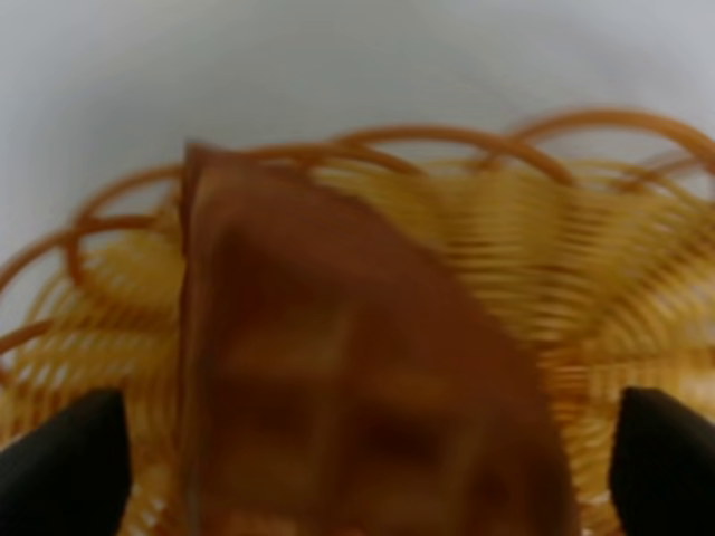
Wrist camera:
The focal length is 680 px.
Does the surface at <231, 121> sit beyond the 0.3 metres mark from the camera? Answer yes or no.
No.

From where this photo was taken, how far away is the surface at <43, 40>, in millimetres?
~197 millimetres.

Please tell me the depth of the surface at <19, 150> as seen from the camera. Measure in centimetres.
~19.7 centimetres.

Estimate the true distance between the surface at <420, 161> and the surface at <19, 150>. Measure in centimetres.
~11.5 centimetres.

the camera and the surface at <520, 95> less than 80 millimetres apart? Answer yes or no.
No.

